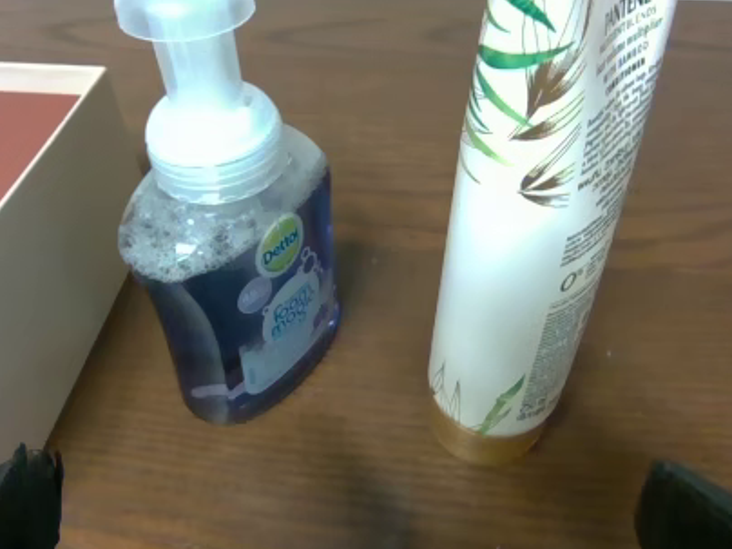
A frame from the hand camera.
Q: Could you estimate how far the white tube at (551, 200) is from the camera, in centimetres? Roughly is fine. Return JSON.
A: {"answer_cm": 14}
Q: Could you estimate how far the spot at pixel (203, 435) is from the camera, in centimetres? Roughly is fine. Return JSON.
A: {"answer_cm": 24}
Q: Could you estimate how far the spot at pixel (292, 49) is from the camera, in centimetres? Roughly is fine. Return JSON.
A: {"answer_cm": 48}
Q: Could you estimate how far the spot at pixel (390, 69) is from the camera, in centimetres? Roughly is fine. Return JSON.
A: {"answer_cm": 45}
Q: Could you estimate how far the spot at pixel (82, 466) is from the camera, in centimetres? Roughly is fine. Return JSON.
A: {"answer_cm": 23}
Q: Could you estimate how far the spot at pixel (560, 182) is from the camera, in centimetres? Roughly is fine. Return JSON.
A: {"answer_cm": 14}
